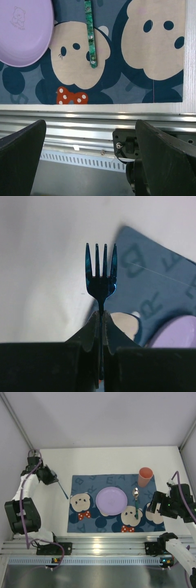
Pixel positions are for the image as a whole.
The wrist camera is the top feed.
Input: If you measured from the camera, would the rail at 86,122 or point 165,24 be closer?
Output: Point 165,24 is nearer the lens.
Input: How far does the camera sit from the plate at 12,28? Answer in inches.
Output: Estimated at 13.4 in.
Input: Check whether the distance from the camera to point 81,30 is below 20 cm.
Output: Nope.
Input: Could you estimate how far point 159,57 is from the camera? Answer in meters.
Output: Approximately 0.273 m.
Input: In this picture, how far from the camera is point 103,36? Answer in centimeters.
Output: About 29.0 cm from the camera.
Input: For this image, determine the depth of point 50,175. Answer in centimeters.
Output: It's roughly 47.5 cm from the lens.
